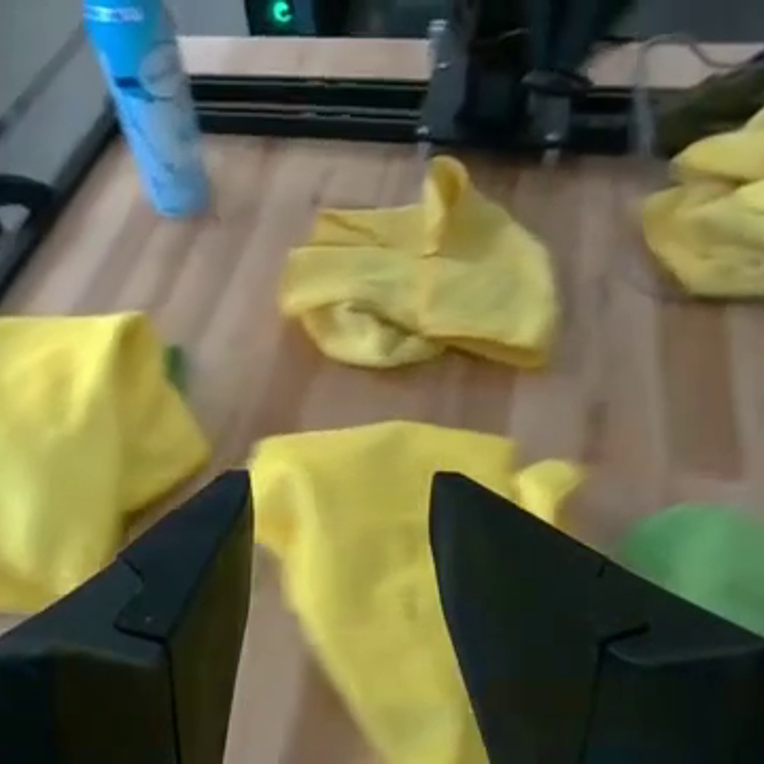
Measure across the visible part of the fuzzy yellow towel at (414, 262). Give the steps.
Physical size ≈ 18.6 cm
Opposite edges: (289, 262), (548, 262)
Size in pixels = 548 - 289 = 259 px
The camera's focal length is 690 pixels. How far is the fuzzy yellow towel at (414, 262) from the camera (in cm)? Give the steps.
Distance from the camera = focal length * physical size / size in pixels = 690 * 18.6 / 259 = 49.6 cm
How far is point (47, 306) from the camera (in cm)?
56.0
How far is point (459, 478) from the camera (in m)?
0.103
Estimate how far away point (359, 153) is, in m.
0.631
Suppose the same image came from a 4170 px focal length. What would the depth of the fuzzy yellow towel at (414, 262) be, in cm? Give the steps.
Distance from the camera = focal length * physical size / size in pixels = 4170 * 18.6 / 259 = 299.5 cm
